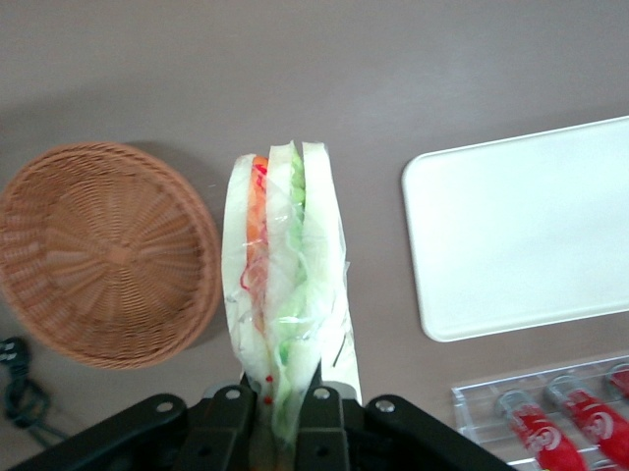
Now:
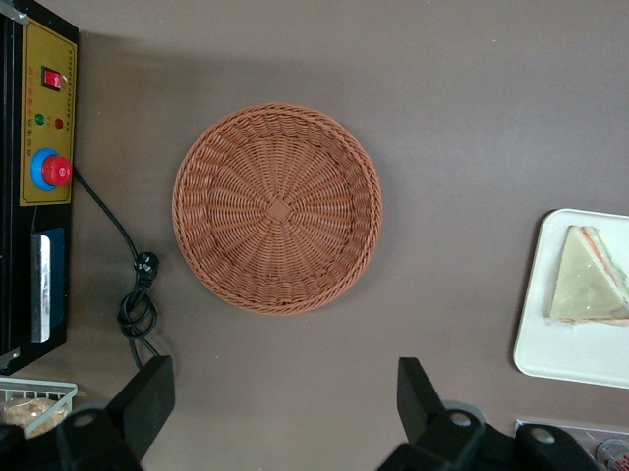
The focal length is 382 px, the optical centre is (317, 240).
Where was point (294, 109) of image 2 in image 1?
[77, 147]
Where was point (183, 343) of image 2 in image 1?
[87, 415]
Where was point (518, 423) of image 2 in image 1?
[455, 392]
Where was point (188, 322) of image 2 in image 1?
[82, 393]
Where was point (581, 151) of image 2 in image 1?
[419, 85]
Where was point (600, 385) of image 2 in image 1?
[527, 326]
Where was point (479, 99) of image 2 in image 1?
[286, 65]
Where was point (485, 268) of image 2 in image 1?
[361, 244]
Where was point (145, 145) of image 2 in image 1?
out of view
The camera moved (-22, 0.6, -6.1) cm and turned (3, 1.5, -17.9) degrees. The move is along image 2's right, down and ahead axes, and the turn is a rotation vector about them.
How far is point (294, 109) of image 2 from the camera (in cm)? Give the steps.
In image 1: (77, 147)
Lens distortion: small
Corrected for the turn = (77, 147) rotated by (-3, -1.5, 17.9) degrees = (104, 96)
Disparity in x = 104 - 294 = -190 px
Pixels from centre = 104 - 317 = -213 px
Depth = (focal length · move right - pixels from centre · move ahead) / disparity = (382 · (-22) - (-213) · (-6.1)) / (-190) = (-8404 - 1299.3) / (-190) = -9703.3 / (-190) = 51.1 cm
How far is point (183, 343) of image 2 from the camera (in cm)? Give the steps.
In image 1: (87, 415)
Lens distortion: small
Corrected for the turn = (87, 415) rotated by (-3, -1.5, 17.9) degrees = (20, 358)
Disparity in x = 20 - 183 = -163 px
Pixels from centre = 20 - 317 = -297 px
Depth = (focal length · move right - pixels from centre · move ahead) / disparity = (382 · (-22) - (-297) · (-6.1)) / (-163) = (-8404 - 1811.7) / (-163) = -10215.7 / (-163) = 62.7 cm
